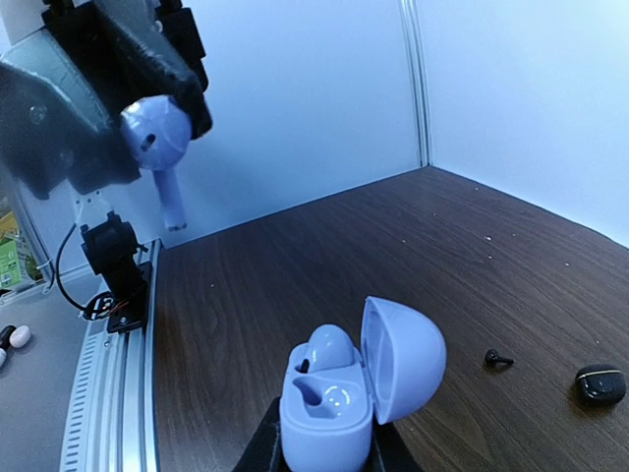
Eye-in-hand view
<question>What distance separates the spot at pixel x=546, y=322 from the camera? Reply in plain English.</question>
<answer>Estimated at 12.5 inches.</answer>
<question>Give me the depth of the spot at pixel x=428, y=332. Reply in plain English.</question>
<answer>It's 2.6 inches away.</answer>
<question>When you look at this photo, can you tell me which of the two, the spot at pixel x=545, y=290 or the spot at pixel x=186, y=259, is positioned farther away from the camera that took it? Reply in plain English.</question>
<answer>the spot at pixel x=186, y=259</answer>
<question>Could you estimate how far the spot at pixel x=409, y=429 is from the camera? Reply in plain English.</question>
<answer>Somewhere near 9.9 inches.</answer>
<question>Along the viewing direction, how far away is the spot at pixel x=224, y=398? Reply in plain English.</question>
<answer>Somewhere near 12.3 inches.</answer>
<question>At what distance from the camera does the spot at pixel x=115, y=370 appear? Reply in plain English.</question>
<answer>14.0 inches from the camera.</answer>
